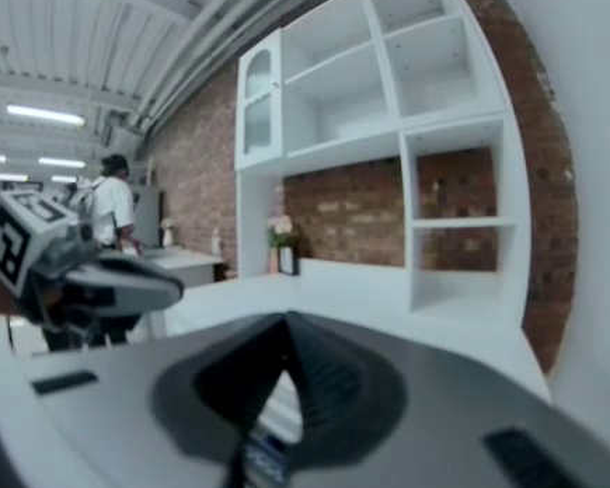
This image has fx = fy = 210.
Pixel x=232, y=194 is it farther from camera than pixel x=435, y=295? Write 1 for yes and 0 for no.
1
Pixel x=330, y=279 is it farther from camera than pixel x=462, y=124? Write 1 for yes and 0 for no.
1
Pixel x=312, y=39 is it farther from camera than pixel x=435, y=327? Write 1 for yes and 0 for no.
1
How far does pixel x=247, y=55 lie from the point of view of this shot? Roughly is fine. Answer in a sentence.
Pixel x=247, y=55 sits about 782 mm away.
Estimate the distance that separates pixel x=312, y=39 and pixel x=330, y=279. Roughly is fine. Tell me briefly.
Close to 1126 mm.
